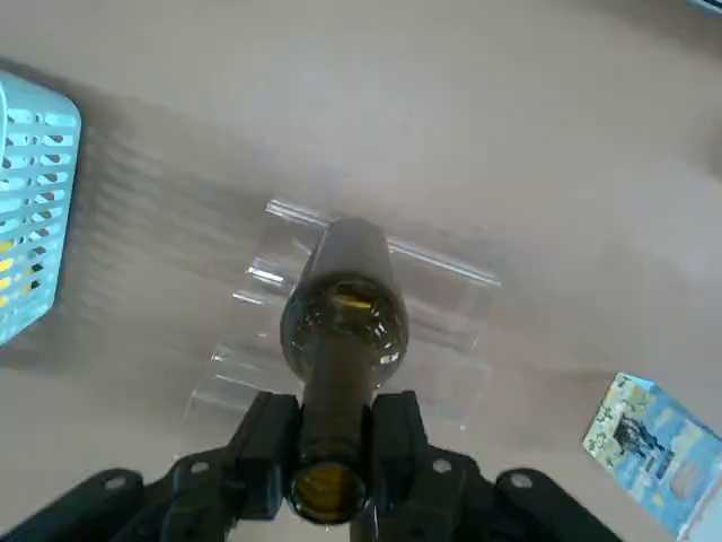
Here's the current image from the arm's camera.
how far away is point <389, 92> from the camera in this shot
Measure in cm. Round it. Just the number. 47
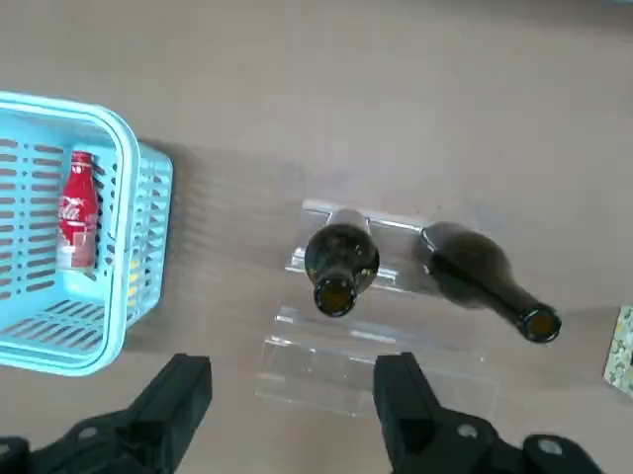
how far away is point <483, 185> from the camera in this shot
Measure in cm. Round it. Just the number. 57
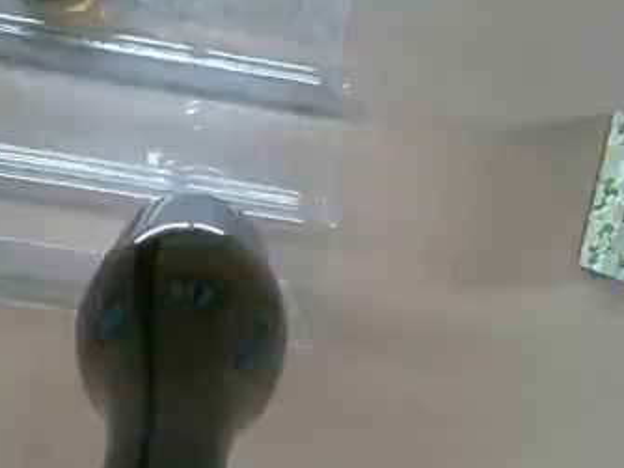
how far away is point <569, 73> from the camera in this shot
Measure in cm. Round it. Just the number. 57
